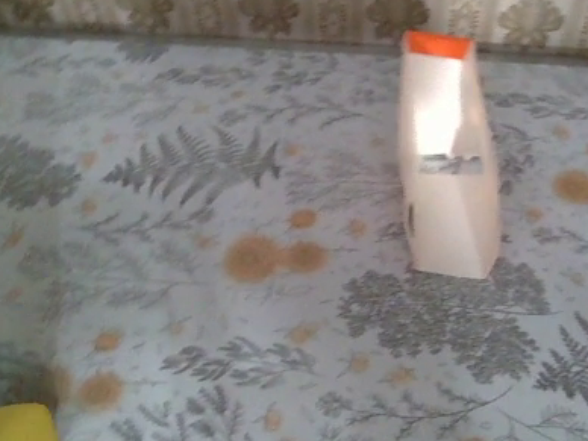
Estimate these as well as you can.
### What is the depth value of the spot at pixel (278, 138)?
It's 55.3 cm away.

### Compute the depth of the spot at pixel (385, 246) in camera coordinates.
47.0 cm from the camera.

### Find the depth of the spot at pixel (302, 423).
Roughly 38.8 cm.

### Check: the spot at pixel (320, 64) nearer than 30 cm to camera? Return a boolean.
False

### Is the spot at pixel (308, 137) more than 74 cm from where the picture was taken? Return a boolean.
False

